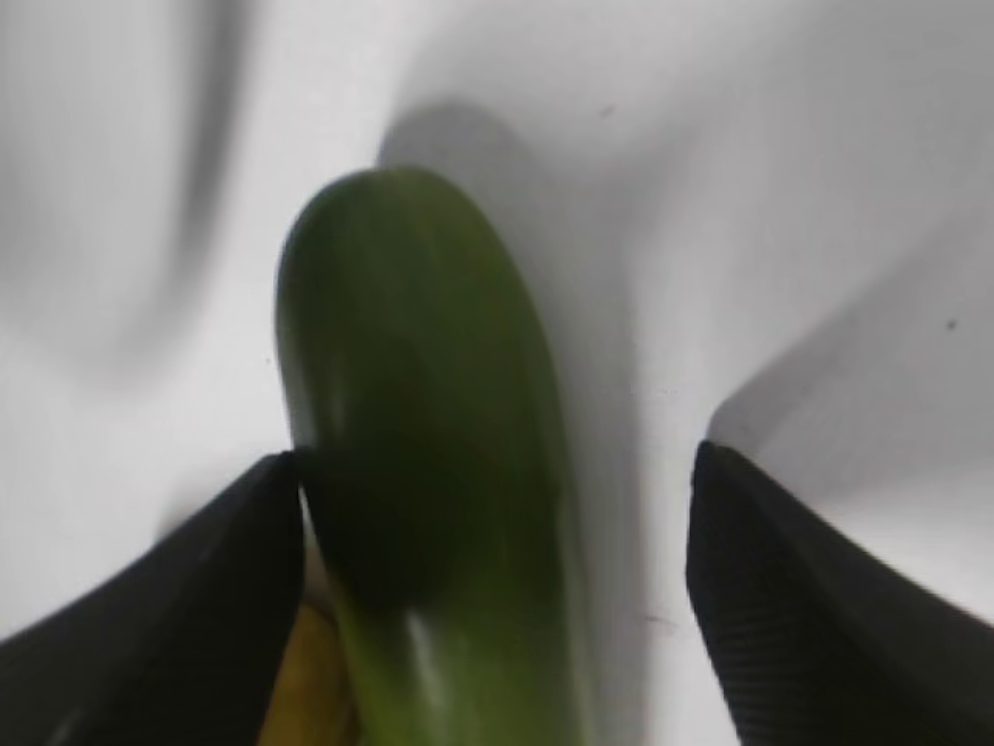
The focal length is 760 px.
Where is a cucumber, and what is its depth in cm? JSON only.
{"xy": [415, 364], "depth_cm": 10.1}
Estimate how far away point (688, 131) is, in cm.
10.5
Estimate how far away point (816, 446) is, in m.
0.118
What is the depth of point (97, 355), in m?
0.162
